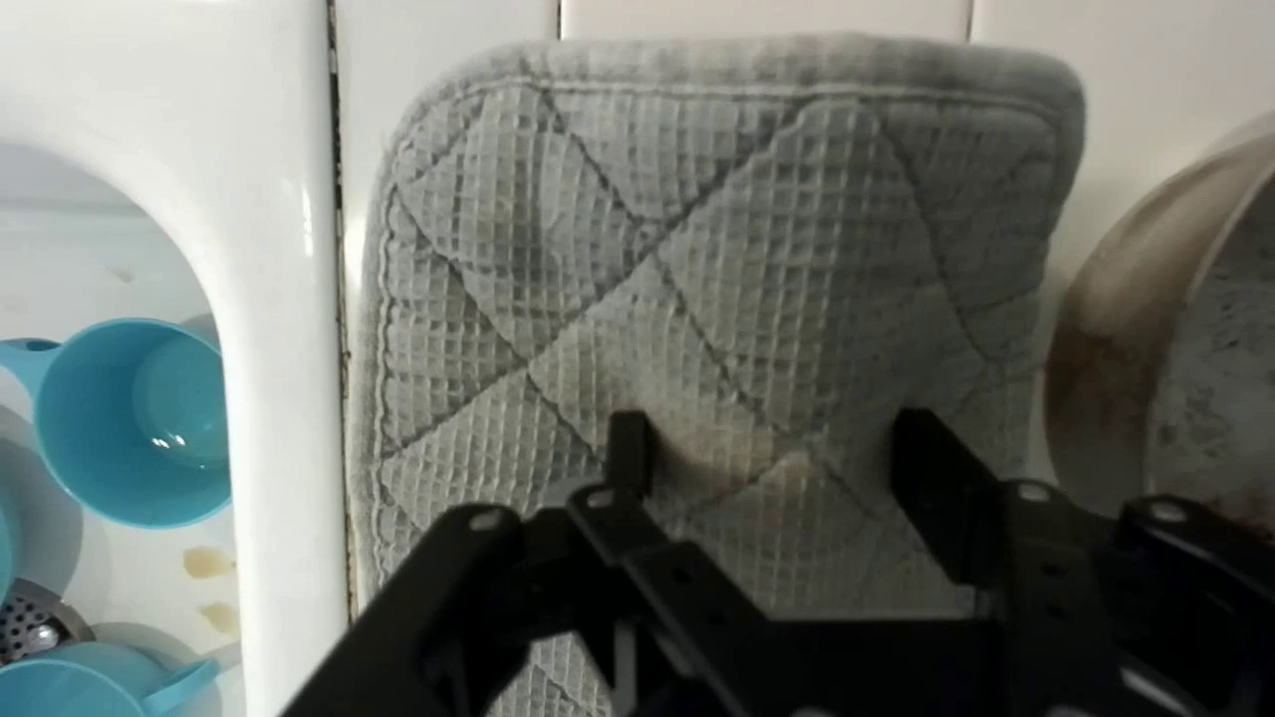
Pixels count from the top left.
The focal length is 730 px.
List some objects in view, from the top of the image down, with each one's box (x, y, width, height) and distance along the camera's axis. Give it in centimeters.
1. white sink: [0, 0, 348, 715], 18.4 cm
2. gray quilted pot holder: [349, 36, 734, 580], 13.1 cm
3. blue plastic cup: [0, 319, 230, 210], 35.7 cm
4. blue plastic cup: [0, 485, 23, 118], 35.4 cm
5. metal sink strainer: [0, 580, 94, 86], 39.7 cm

